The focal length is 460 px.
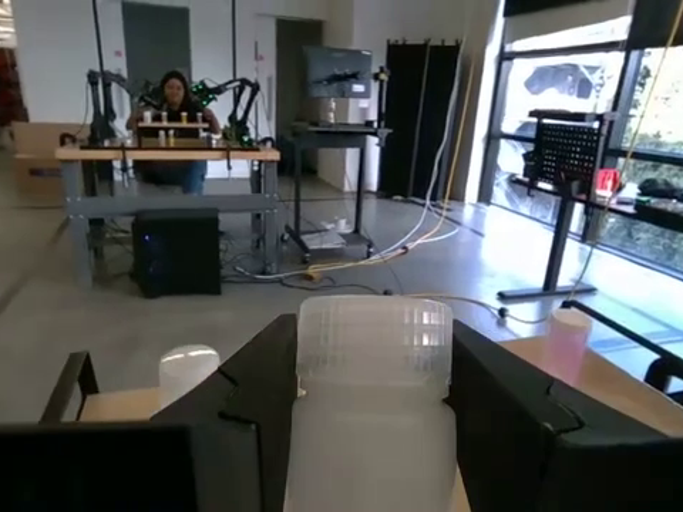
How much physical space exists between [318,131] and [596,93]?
232.7 centimetres

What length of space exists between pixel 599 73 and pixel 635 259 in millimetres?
1522

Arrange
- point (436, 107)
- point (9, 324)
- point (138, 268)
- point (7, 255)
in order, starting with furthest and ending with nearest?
point (436, 107) > point (7, 255) > point (138, 268) > point (9, 324)

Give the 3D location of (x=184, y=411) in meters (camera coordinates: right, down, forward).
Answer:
(-0.022, 0.022, 0.064)

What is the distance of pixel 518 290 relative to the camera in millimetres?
3126

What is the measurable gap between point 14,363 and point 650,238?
156.96 inches

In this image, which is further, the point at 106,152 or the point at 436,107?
the point at 436,107

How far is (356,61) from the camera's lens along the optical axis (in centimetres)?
299.6

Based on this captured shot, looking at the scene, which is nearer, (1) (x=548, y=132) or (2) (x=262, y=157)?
(1) (x=548, y=132)

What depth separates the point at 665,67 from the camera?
3207 millimetres

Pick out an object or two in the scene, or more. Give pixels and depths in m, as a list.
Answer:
- white medicine bottle (372, 406): 0.084 m

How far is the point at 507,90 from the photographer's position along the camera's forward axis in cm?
462.6

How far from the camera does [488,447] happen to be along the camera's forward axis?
0.241 feet

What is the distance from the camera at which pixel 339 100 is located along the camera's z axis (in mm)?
3170

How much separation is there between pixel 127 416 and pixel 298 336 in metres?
0.258

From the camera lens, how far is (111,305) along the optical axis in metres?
2.742

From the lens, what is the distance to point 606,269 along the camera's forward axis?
3.482 metres

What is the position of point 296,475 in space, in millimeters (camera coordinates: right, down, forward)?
(-8, 37, 77)
